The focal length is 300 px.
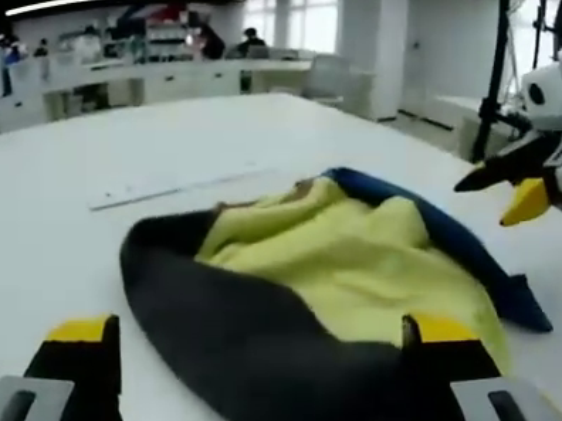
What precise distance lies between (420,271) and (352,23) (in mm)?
4459

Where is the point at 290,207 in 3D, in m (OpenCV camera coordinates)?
(0.010, -0.003, 0.331)

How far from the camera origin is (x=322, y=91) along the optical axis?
235.8 centimetres

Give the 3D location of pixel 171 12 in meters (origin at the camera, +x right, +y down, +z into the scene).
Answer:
(-1.960, -3.618, 4.363)

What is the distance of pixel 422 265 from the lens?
24.9 centimetres

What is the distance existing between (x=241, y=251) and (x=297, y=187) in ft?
0.44

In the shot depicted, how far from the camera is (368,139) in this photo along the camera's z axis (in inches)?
25.89

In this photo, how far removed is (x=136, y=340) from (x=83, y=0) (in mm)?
6072

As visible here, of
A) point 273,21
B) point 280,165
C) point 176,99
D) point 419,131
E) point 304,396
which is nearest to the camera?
point 304,396

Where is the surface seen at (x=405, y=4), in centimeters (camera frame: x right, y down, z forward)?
(187.1, -291.9, 334.5)

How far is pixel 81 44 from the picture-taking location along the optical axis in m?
3.71

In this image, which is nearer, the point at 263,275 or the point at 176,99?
the point at 263,275

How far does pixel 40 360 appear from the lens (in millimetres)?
62

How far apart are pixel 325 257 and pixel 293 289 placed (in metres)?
0.04

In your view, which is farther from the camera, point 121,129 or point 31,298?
point 121,129

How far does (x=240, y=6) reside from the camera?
17.208 feet

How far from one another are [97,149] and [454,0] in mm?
4792

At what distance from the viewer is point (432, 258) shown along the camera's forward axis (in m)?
0.26

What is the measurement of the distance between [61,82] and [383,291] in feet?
7.60

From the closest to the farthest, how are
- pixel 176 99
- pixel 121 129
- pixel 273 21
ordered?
1. pixel 121 129
2. pixel 176 99
3. pixel 273 21

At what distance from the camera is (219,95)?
2313 mm

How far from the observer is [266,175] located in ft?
1.48

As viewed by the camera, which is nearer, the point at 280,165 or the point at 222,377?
the point at 222,377
